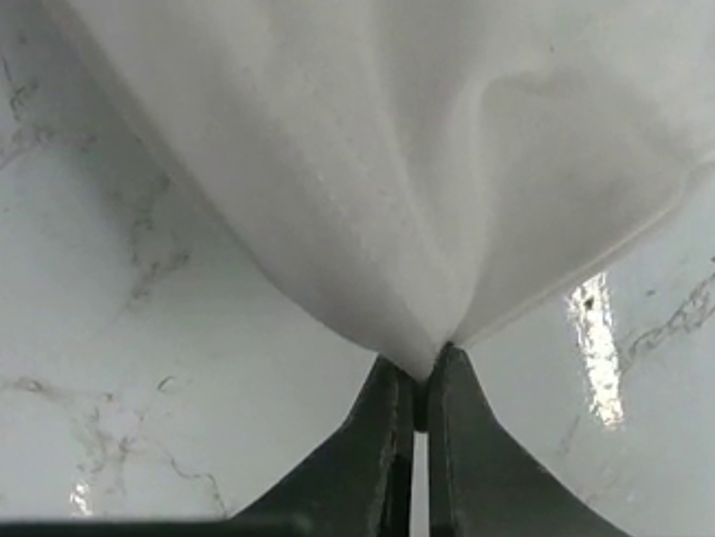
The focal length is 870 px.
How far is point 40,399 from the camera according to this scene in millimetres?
173

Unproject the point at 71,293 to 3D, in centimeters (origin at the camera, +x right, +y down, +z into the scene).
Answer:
(-5.1, 0.4, 15.9)

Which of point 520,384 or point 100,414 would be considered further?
point 520,384

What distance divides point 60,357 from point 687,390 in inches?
5.80

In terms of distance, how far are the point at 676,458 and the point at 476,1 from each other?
0.151 metres

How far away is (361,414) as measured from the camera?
0.364 ft

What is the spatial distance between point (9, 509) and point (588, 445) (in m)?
0.136

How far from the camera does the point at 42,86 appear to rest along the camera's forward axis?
5.33 inches

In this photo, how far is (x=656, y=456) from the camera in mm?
227

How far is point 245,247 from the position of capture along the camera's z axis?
152mm

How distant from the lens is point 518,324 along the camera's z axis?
0.186m

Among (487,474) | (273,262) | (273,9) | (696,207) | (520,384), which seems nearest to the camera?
(487,474)

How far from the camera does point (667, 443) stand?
225mm

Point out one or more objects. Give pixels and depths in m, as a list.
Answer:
- cloth (443,36): 0.136 m

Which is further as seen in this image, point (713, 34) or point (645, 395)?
point (645, 395)

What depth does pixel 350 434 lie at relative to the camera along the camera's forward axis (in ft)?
0.339

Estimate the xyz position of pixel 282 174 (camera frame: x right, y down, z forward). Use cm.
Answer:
(-1.1, -1.5, 13.7)

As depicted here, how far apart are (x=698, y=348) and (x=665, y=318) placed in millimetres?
17
